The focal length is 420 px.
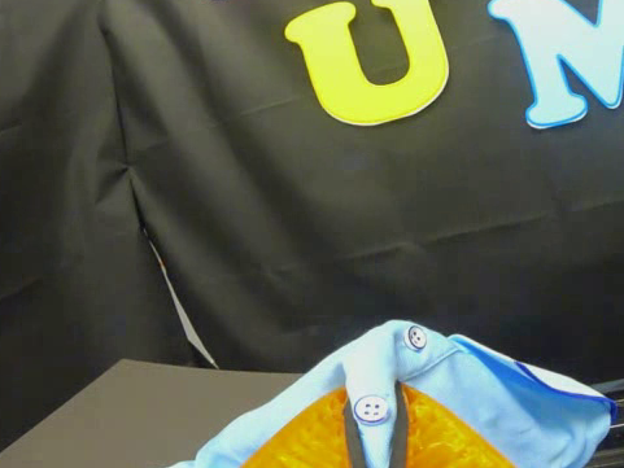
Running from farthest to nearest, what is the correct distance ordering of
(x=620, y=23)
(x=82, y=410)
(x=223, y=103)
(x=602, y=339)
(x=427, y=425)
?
(x=223, y=103), (x=602, y=339), (x=620, y=23), (x=82, y=410), (x=427, y=425)

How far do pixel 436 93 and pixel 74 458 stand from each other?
0.80 metres

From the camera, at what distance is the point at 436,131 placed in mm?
721

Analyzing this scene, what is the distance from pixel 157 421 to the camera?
344 mm

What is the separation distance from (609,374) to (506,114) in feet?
2.16

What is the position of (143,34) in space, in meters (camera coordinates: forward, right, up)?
(0.876, -0.437, 0.543)

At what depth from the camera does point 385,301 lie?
0.86m

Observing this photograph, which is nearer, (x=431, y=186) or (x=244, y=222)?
(x=431, y=186)

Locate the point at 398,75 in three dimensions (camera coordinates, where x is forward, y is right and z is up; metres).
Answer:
(0.725, 0.152, 0.337)

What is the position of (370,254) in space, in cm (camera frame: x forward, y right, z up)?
(84.6, 11.6, -4.8)

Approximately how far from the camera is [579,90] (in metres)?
0.57

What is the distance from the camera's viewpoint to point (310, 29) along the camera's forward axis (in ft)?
2.52

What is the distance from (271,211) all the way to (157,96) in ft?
1.35

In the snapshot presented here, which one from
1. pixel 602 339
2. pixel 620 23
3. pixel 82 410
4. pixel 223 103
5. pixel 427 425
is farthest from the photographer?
pixel 223 103

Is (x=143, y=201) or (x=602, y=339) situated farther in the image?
(x=143, y=201)

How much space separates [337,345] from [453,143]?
0.57 meters

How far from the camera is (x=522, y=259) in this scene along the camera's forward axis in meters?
0.71

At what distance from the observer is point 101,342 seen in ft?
2.73

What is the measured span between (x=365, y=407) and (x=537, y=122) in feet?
2.24

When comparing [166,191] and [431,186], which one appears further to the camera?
[166,191]

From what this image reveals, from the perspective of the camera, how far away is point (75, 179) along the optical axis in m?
0.84

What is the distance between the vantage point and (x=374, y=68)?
0.74 meters

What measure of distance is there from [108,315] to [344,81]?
2.480 feet
